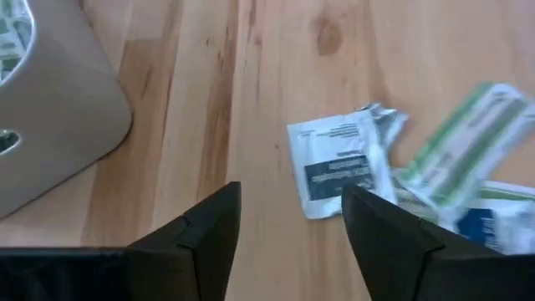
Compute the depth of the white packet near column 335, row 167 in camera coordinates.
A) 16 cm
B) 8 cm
A) 16 cm
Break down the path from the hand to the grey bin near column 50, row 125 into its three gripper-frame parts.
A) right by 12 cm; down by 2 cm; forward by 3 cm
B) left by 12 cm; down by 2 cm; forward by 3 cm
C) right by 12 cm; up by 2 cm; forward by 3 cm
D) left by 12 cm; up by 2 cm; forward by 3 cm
D) left by 12 cm; up by 2 cm; forward by 3 cm
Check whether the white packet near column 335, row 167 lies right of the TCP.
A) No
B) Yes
B) Yes
